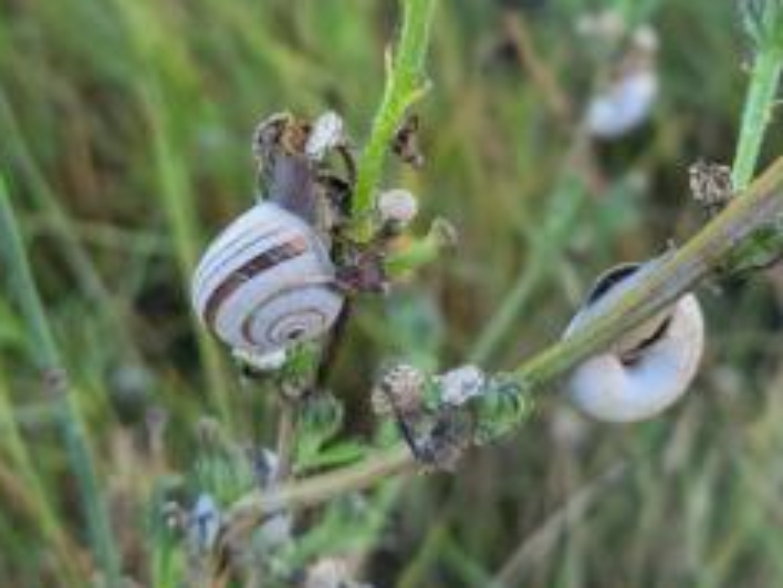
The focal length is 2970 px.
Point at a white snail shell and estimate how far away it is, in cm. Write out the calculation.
Position in the image: (267, 284)
Endpoints: (240, 350), (293, 214)
Size in the image = √((293 - 240)² + (350 - 214)²) = 146 px
Physical size ≈ 1.4 cm
Distance = focal length · physical size / size in the image = 2970 · 1.4 / 146 = 28.5 cm
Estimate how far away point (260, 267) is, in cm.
28.6
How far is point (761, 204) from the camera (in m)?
0.277
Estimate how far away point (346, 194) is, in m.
0.296
